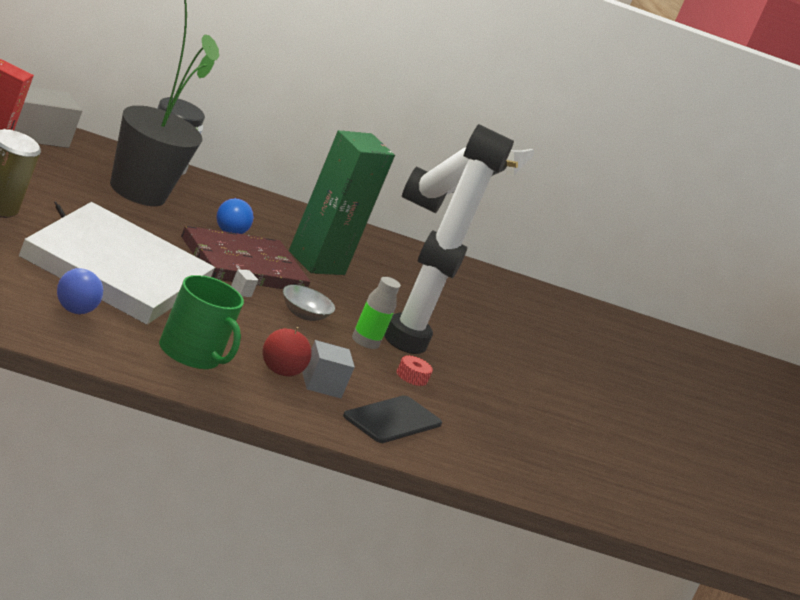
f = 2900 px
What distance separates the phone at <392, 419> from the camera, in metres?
4.10
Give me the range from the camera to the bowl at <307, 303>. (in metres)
4.35
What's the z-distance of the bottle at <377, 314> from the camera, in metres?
4.28
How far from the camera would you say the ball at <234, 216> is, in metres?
4.45
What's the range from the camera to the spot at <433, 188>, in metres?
4.38
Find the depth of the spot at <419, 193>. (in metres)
4.41
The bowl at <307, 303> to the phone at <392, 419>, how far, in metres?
0.32
